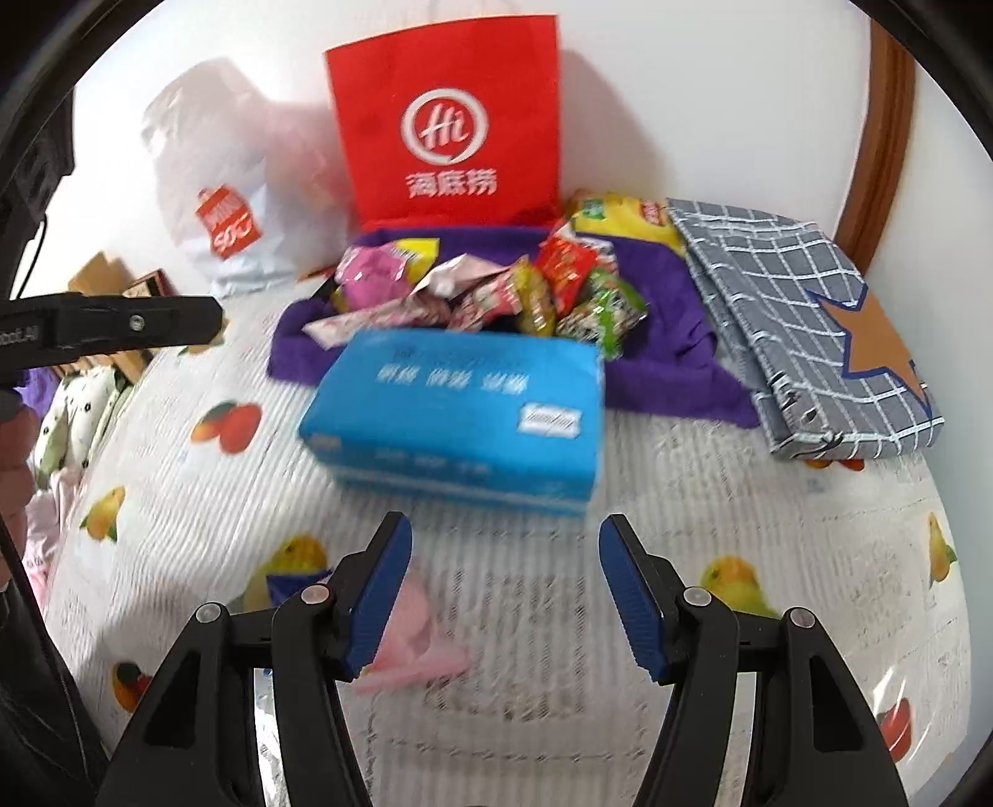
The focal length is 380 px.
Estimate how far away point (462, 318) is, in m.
0.287
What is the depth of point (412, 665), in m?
0.153
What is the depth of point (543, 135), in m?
0.285
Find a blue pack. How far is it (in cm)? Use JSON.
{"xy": [460, 410], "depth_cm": 18.0}
